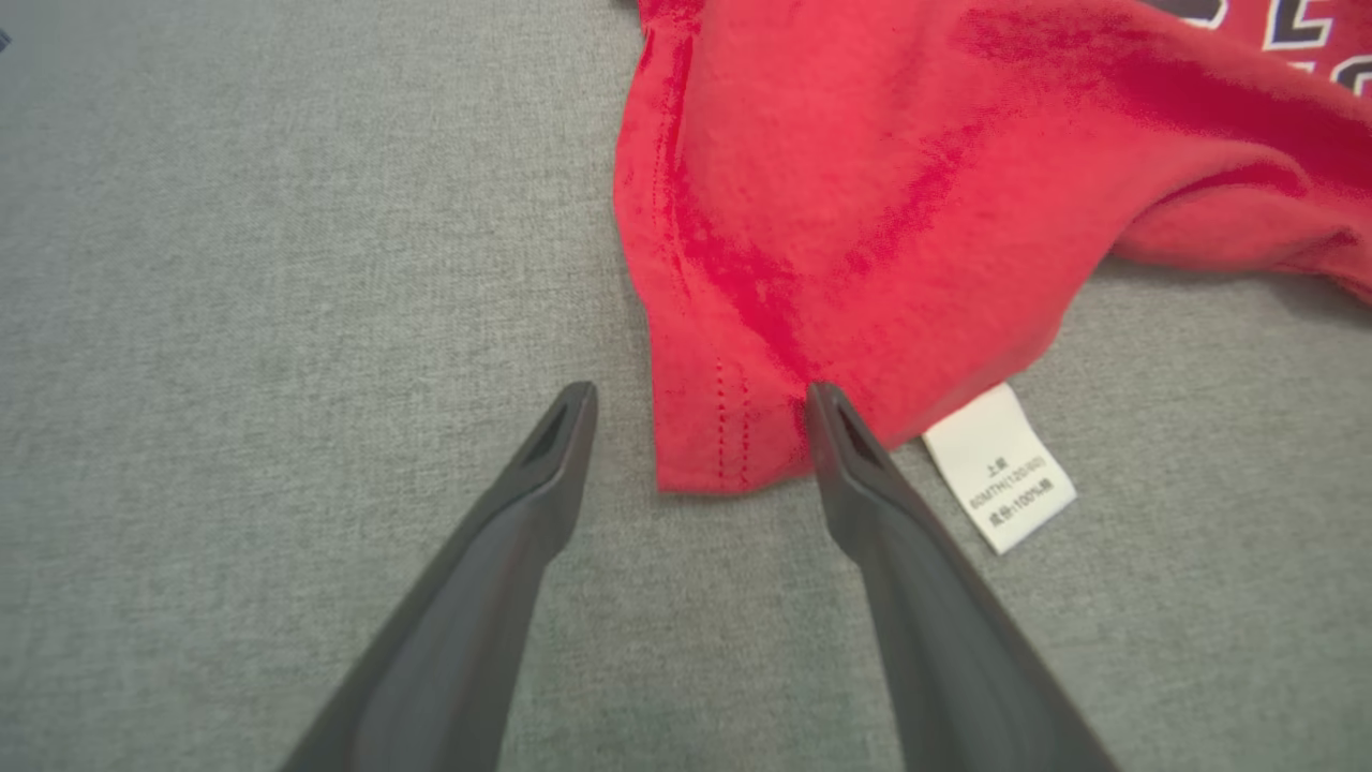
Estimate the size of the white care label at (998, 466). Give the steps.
True size ~ 3.1 cm
Edges: (961, 408), (1037, 526)
Size in the image = sqrt((1037 - 961)**2 + (526 - 408)**2) = 140 px
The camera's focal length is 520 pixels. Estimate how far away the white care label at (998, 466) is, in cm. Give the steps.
Depth = focal length * true size / size in the image = 520 * 3.1 / 140 = 11.5 cm
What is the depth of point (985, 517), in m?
0.117
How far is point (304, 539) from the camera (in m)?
0.111
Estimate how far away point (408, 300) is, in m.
0.134
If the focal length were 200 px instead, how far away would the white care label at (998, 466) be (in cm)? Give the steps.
Depth = focal length * true size / size in the image = 200 * 3.1 / 140 = 4.4 cm
